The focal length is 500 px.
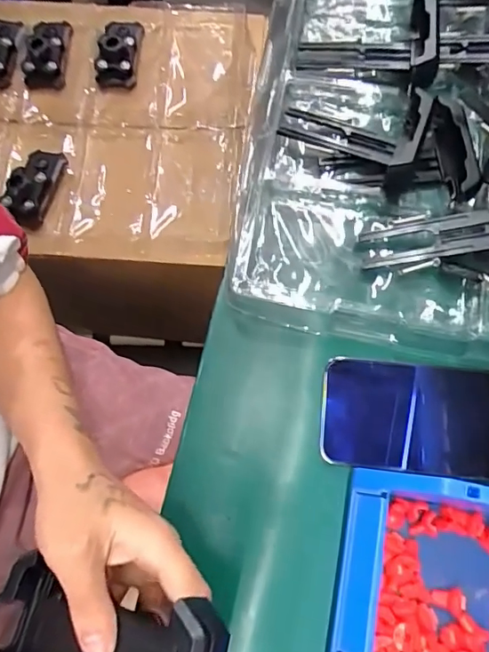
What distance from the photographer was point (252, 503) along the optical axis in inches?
14.16

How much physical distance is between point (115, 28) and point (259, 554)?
27.04 inches

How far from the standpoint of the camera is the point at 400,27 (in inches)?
18.57

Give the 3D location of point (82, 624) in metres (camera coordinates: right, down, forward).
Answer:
(-0.085, 0.156, 0.261)

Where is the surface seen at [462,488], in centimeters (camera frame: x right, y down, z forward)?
(12.0, 8.9, 27.5)

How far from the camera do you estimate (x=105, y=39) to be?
26.35 inches

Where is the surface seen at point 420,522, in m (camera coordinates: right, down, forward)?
(0.116, 0.130, 0.330)

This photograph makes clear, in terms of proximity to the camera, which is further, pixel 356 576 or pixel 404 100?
pixel 404 100

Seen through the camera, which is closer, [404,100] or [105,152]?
[404,100]

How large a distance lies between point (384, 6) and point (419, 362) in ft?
1.11

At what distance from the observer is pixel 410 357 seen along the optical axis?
0.37 metres

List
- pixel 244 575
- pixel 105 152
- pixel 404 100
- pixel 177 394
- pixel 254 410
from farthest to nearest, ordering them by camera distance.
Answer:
pixel 105 152
pixel 177 394
pixel 404 100
pixel 254 410
pixel 244 575

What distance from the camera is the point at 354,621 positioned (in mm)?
295

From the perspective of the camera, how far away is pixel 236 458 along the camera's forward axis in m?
0.37

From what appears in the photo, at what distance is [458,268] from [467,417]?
0.365 feet

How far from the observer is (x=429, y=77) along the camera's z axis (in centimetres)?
41.3

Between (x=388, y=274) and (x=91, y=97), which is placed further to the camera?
(x=91, y=97)

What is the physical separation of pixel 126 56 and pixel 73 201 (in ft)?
0.72

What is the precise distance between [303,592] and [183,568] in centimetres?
11.7

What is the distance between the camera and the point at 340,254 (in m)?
0.41

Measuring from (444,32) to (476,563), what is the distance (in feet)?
1.46

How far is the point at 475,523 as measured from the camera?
33.3 cm

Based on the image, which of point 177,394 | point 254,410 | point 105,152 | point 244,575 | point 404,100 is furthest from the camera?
point 105,152
